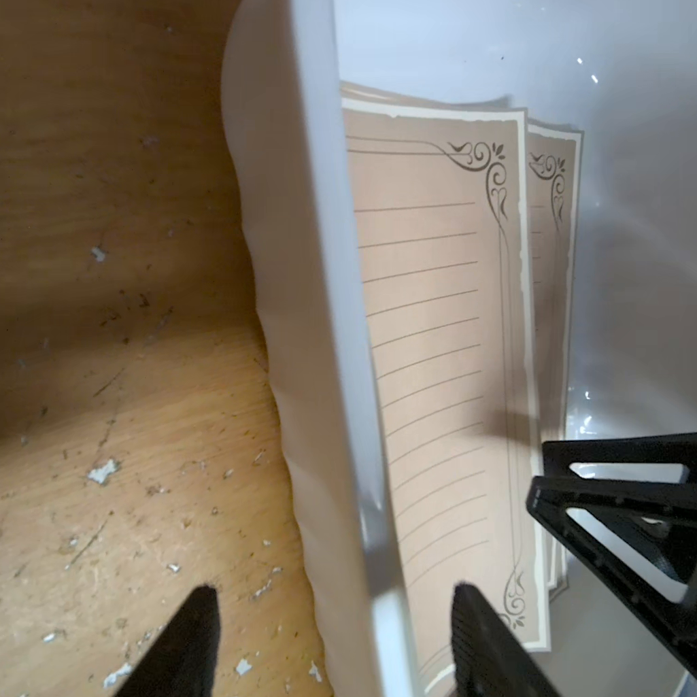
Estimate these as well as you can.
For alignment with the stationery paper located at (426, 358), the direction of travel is right.
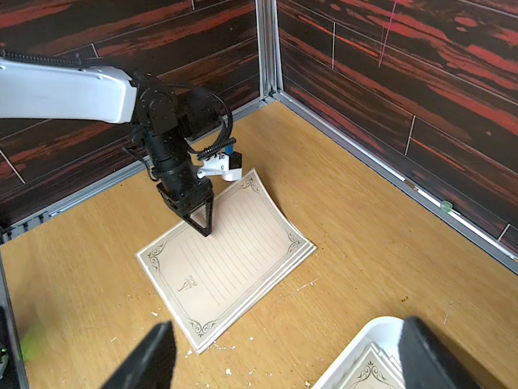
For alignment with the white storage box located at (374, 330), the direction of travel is right.
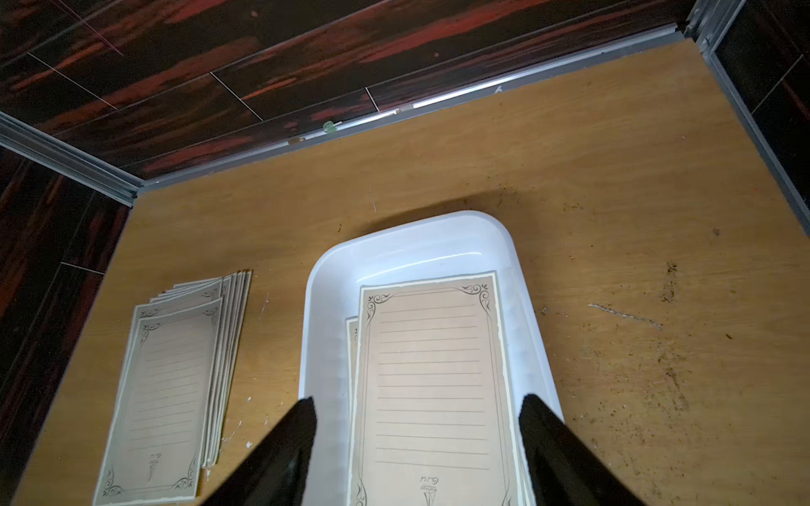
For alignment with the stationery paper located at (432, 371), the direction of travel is right.
